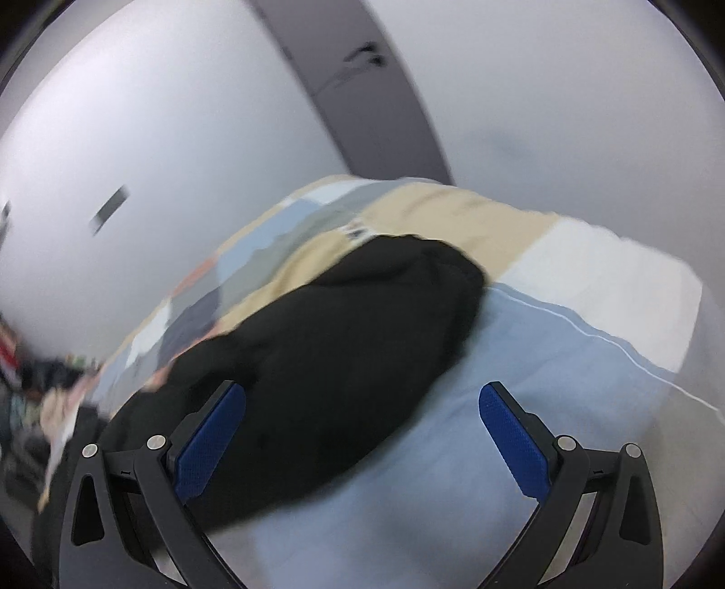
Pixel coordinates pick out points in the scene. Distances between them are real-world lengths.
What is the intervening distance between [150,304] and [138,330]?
1.058 m

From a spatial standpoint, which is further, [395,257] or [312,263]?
[312,263]

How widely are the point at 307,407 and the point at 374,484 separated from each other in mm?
62

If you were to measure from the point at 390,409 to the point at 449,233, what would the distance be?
0.643 ft

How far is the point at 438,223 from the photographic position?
0.966 feet

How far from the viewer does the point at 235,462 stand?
5.42 inches

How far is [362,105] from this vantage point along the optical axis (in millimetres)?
1031

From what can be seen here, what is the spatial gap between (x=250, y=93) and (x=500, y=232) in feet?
5.491

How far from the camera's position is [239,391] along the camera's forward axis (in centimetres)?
10.7

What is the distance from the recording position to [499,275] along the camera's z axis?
0.695ft

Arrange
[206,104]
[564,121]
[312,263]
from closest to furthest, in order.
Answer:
[312,263] → [564,121] → [206,104]

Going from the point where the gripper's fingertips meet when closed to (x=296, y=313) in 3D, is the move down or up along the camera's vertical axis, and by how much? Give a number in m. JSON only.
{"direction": "up", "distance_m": 0.028}

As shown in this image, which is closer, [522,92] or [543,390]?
[543,390]

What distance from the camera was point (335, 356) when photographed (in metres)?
0.170

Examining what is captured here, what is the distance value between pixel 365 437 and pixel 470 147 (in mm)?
902

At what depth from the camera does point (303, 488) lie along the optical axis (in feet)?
0.462

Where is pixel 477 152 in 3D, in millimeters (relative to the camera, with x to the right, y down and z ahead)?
(374, -477, 738)

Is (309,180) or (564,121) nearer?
(564,121)

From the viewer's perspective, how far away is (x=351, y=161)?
154.8 cm

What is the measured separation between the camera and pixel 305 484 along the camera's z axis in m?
0.141

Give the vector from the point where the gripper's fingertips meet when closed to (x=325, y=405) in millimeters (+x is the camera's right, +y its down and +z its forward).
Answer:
(-22, 25, 27)

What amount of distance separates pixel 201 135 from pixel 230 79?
1.276 ft

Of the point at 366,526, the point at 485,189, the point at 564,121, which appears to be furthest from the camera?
the point at 485,189

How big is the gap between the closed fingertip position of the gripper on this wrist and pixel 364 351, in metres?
0.042

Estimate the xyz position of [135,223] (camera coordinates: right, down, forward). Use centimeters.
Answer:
(-133.5, -46.3, 120.1)

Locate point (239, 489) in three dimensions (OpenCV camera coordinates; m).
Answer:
(-0.077, 0.119, 0.134)

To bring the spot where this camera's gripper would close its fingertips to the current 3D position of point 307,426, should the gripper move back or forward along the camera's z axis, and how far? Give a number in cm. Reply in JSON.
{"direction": "forward", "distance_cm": 2.2}
